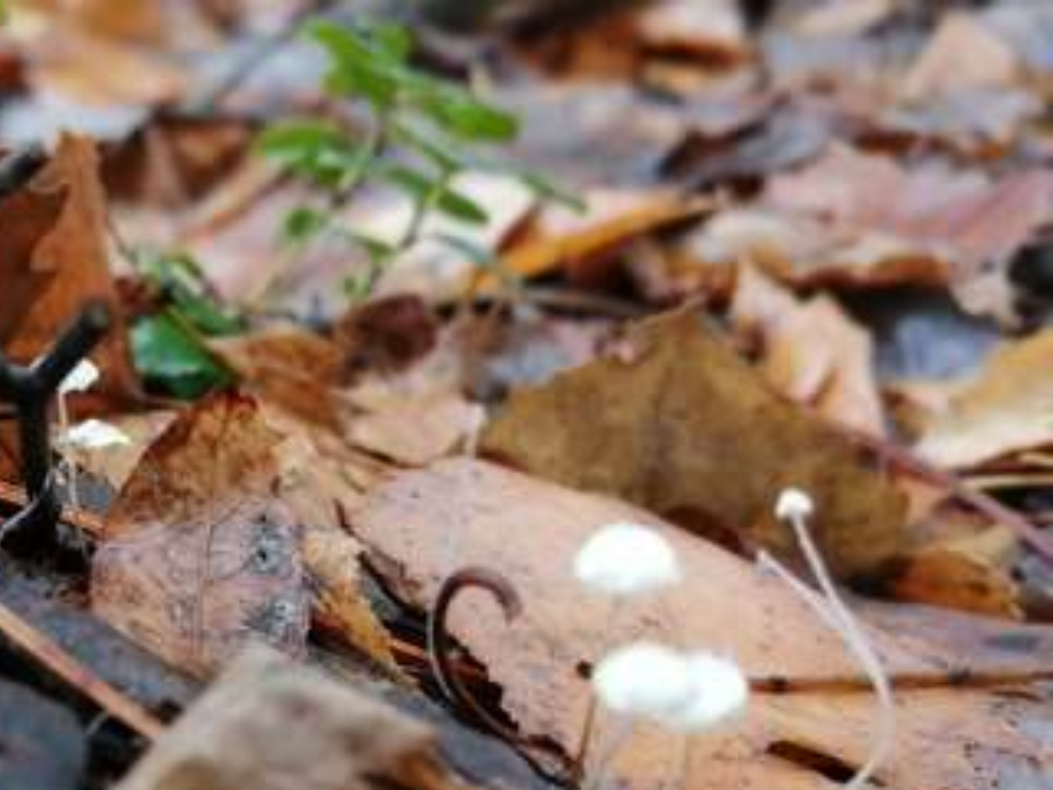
Please tell me the depth of the twig at pixel (155, 726) as seen from the camera. (Unit: millimeters) No need to be exact. Use a full sentence.
Answer: The camera depth at the twig at pixel (155, 726) is 134 mm.
Please tell me the depth of the large fallen leaf at pixel (700, 444) as seen from the camera. (Unit: millimeters) No need to be exact. Use a full sentence.
Answer: The camera depth at the large fallen leaf at pixel (700, 444) is 208 mm.
Please tell me the depth of point (536, 532) as seen from the camera. (Unit: millimeters) No need to be exact. Use a full sentence.
Answer: The camera depth at point (536, 532) is 180 mm.
Please tell me the depth of point (168, 768) as seen from the camera. (Unit: millimeters) No need to be exact. Use a full sentence.
Answer: The camera depth at point (168, 768) is 124 mm.
